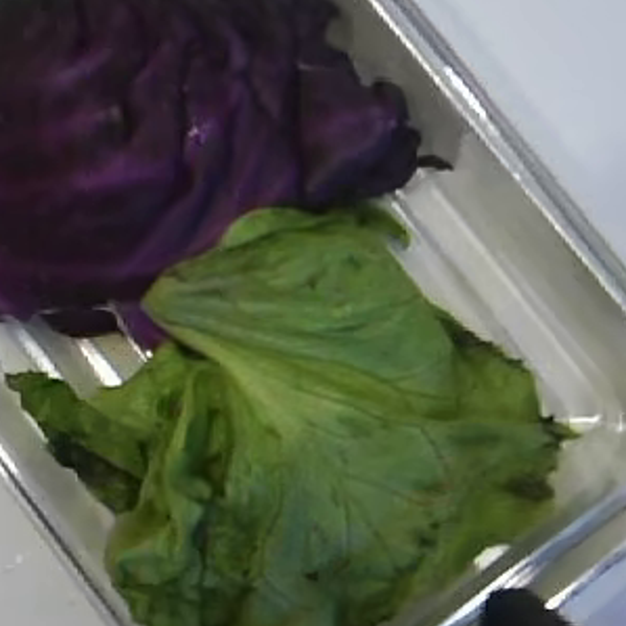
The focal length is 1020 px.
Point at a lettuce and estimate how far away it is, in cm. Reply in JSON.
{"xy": [310, 461], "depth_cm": 23.3}
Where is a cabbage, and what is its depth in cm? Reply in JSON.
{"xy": [158, 91], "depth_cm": 23.0}
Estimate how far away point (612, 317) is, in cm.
25.9
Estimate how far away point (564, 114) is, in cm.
27.5
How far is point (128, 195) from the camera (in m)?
0.23
